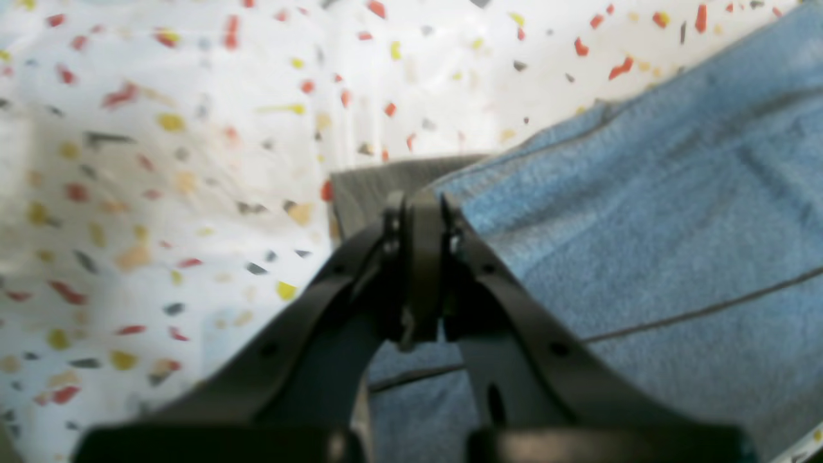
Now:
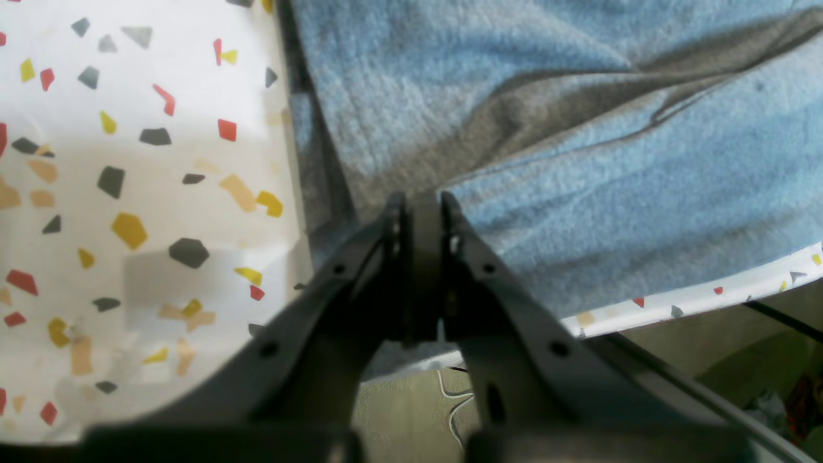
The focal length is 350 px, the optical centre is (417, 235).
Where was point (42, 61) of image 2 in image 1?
hidden
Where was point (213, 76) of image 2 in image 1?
hidden
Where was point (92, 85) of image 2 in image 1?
hidden
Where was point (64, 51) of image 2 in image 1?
hidden
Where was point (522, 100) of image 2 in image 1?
hidden
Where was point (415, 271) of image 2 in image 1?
on the gripper
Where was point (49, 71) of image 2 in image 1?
hidden
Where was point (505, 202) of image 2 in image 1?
moved
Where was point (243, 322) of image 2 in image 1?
out of view
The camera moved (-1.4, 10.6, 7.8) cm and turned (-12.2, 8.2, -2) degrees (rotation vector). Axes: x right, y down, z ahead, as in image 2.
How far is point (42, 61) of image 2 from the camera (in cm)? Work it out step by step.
In image 1: hidden, so can't triangulate
Estimated depth: about 12.6 cm
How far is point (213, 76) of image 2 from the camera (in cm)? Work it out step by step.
In image 1: hidden, so can't triangulate
Estimated depth: about 14.1 cm
